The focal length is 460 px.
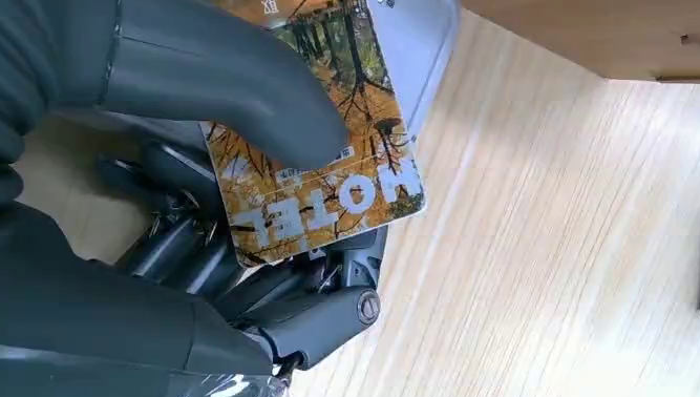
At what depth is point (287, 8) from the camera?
0.387 ft

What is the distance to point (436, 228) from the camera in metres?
0.197

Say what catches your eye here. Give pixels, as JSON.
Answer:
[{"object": "card", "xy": [358, 172]}]

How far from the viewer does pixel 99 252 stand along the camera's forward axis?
0.158 metres

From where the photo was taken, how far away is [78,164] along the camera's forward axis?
0.149 m

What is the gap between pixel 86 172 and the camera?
15.0 cm

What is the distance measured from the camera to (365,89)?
0.120 meters

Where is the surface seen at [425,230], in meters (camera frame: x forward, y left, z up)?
(0.195, -0.032, -0.014)

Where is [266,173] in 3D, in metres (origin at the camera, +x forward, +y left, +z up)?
(0.120, 0.022, 0.007)

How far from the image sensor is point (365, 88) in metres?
0.120

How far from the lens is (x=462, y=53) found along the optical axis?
18.3cm

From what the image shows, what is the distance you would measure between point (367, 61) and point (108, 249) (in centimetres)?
11.3
